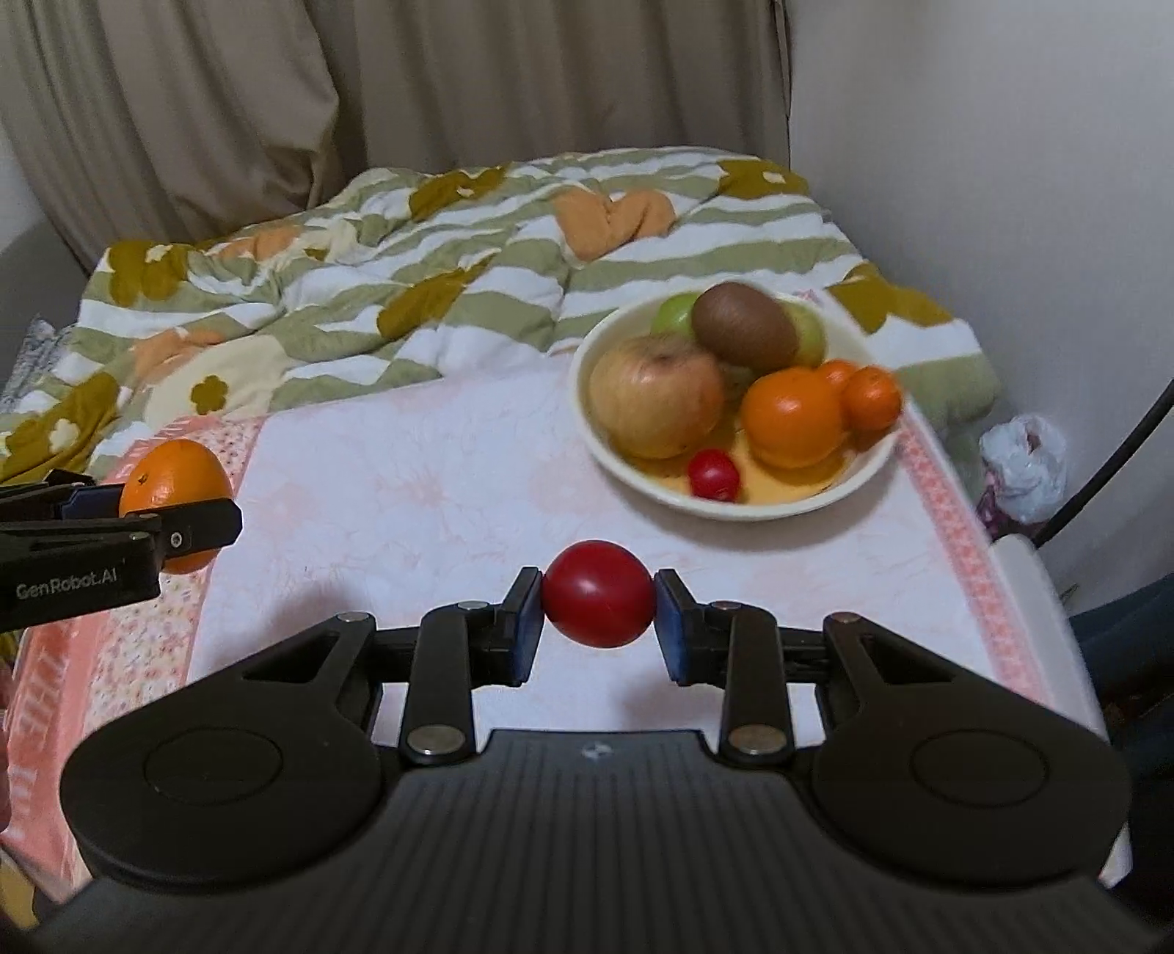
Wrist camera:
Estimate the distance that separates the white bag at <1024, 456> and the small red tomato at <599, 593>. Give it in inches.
About 29.4 inches
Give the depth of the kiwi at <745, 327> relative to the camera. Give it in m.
About 0.279 metres
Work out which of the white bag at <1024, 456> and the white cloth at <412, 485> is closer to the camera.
The white cloth
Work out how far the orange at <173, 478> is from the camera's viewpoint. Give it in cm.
About 15.9 centimetres
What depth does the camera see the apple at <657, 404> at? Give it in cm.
About 26.7 centimetres
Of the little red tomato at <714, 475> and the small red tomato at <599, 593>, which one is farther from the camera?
The little red tomato
